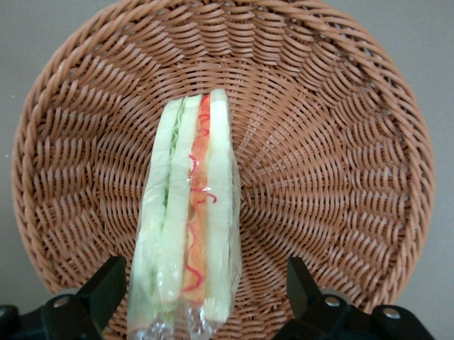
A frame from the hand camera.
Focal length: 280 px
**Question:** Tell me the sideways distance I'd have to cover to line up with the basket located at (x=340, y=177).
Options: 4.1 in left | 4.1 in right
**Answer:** 4.1 in right

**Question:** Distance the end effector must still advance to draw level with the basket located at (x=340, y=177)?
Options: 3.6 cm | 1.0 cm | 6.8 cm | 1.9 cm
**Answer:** 6.8 cm

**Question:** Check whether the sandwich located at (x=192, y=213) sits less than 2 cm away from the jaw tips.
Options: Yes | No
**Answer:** No

